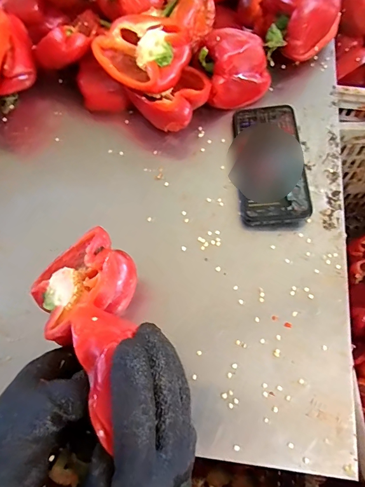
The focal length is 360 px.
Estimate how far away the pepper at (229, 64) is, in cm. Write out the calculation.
Edges: (232, 28), (232, 109)
Actual size ~ 10.6 cm
Size in pixels = 109 - 28 = 81 px
Distance from the camera = focal length * actual size / size in pixels = 360 * 10.6 / 81 = 47.1 cm
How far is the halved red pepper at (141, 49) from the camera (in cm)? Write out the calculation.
Edges: (92, 51), (191, 51)
Actual size ~ 12.2 cm
Size in pixels = 191 - 92 = 99 px
Distance from the camera = focal length * actual size / size in pixels = 360 * 12.2 / 99 = 44.4 cm
